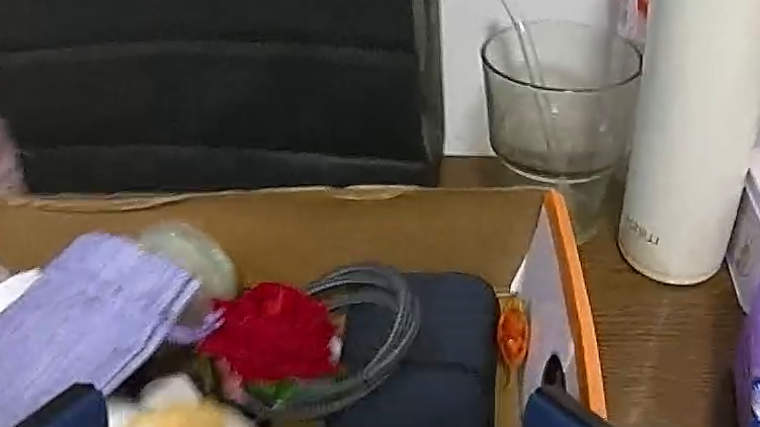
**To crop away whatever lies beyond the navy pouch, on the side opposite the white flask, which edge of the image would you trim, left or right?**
left

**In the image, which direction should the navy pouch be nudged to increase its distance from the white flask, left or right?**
left

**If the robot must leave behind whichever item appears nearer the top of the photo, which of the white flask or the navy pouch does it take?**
the navy pouch

